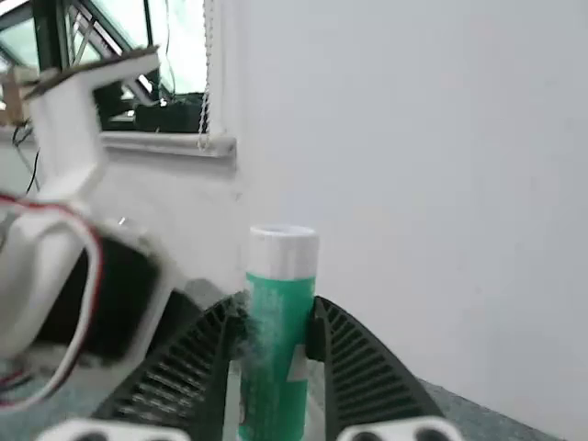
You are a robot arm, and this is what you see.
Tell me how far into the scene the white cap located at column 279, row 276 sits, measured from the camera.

0.120 meters

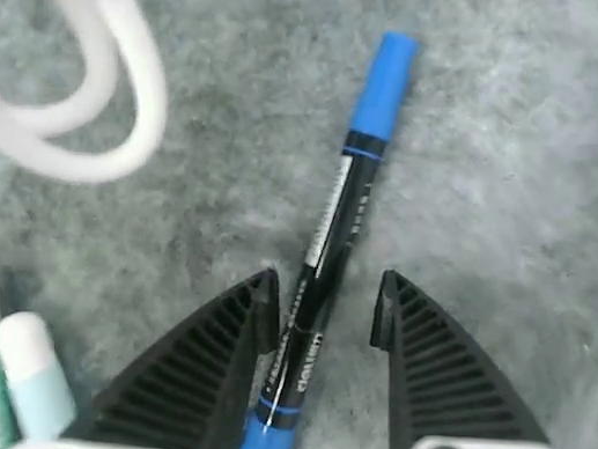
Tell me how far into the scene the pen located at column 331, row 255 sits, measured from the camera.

0.129 meters

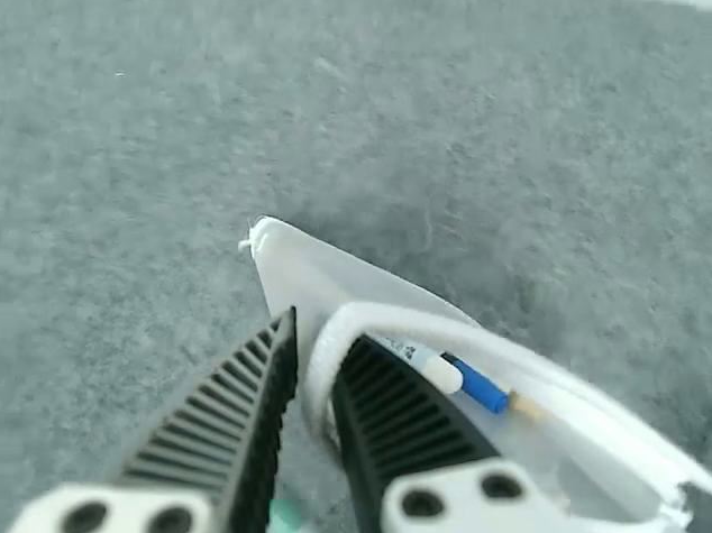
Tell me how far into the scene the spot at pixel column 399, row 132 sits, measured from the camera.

0.339 meters

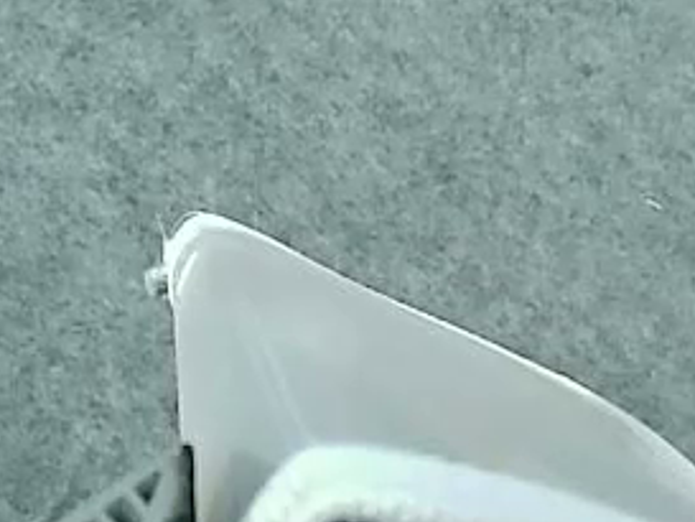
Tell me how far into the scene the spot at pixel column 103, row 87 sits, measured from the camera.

0.314 meters

